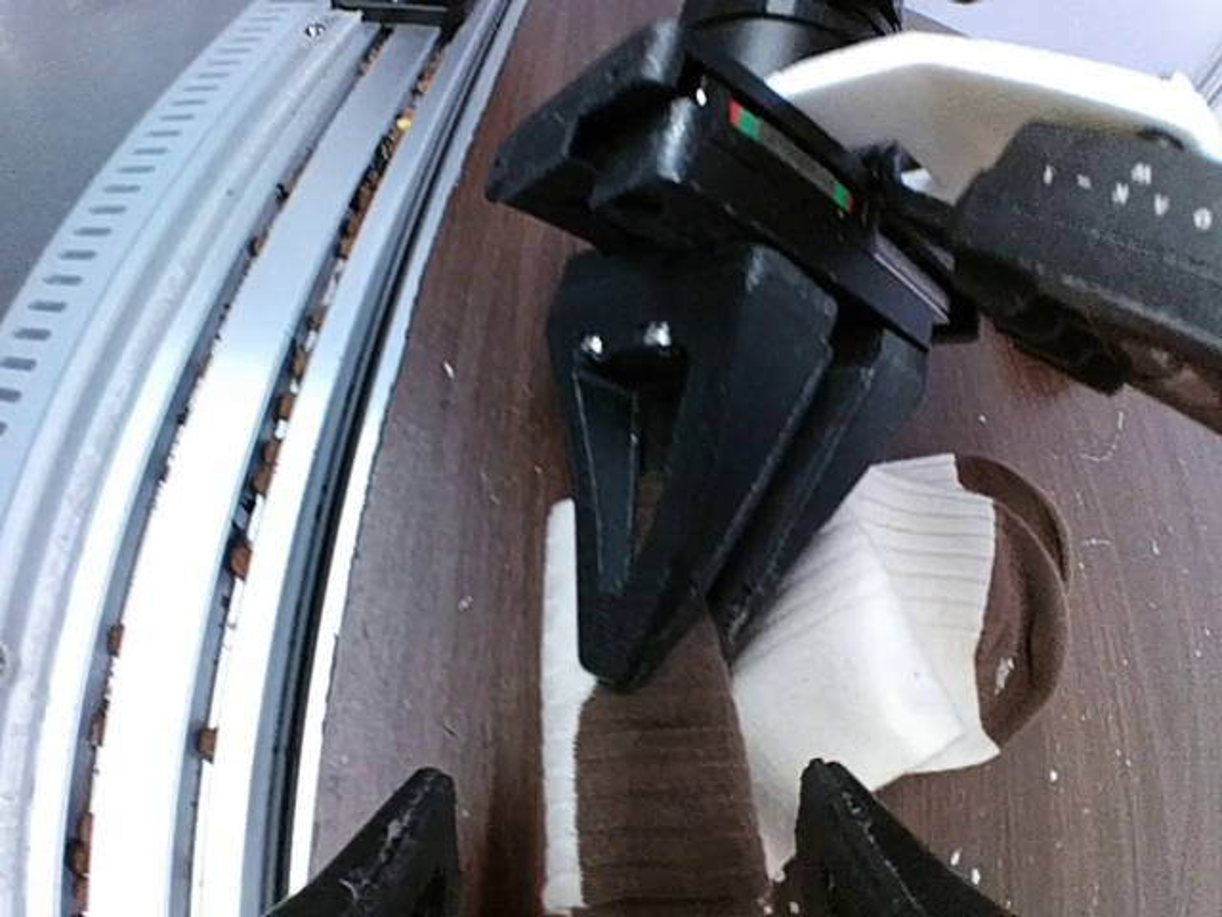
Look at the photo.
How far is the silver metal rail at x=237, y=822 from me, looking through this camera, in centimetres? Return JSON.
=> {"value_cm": 10.6}
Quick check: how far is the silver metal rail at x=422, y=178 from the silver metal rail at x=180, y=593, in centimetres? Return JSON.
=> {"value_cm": 15.5}
